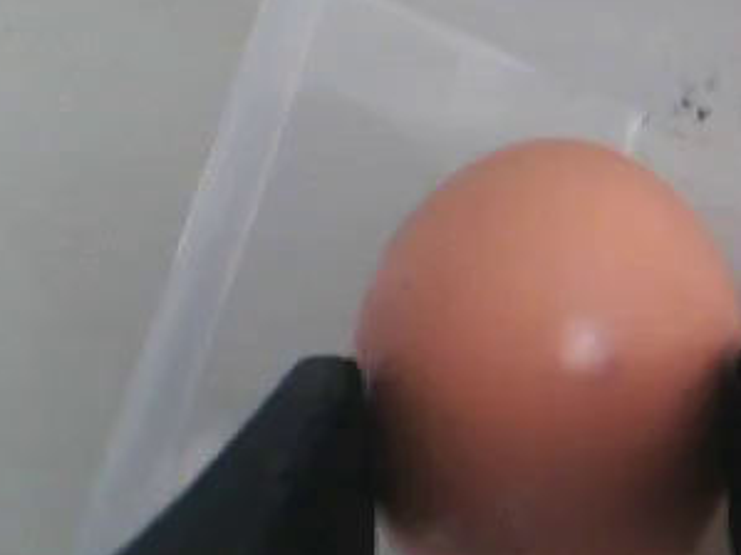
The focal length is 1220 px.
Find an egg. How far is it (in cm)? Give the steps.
Pixel: (553, 313)
Edge pixels: (360, 357), (711, 409)
Apparent span = sqrt((711 - 360)**2 + (409 - 357)**2) = 355 px
Real span ~ 3.4 cm
Depth = focal length * real span / apparent span = 1220 * 3.4 / 355 = 11.7 cm
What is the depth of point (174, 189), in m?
0.26
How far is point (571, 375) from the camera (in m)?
0.11
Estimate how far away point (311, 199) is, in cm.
22.8
